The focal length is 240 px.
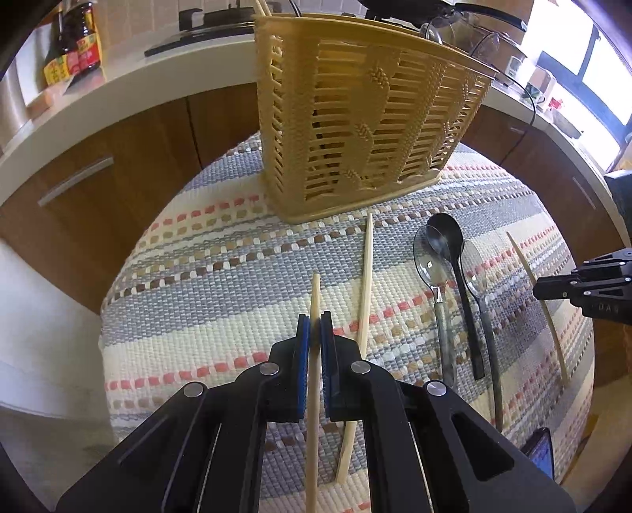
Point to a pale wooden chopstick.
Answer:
[315, 292]

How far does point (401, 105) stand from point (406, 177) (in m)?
0.086

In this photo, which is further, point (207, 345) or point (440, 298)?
point (440, 298)

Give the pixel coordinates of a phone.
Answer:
(539, 454)

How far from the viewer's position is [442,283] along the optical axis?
0.175 m

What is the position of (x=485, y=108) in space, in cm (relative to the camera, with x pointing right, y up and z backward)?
(36.4, 33.0, -34.8)

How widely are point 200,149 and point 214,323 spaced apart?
0.752 feet

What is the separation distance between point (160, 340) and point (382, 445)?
0.493 feet

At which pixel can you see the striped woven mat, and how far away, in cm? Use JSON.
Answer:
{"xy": [221, 276], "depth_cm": 16.1}

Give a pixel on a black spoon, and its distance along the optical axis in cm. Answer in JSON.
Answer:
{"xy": [463, 293], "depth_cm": 17.2}

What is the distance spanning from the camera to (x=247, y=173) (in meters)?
0.209

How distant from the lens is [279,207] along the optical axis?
0.594 feet

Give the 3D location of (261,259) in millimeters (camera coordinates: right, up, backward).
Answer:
(-39, 2, -170)

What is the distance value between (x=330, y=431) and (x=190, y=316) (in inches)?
4.59

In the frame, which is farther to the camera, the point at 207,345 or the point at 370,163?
the point at 370,163

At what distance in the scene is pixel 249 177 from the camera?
0.207m

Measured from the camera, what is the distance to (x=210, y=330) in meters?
0.143

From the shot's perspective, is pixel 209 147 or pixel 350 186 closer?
pixel 350 186

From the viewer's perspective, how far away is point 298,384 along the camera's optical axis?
0.251 feet

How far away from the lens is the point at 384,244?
0.613 feet

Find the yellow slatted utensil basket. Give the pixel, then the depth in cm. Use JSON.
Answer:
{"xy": [363, 130], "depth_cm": 13.0}

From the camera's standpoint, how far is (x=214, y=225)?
17.9 centimetres
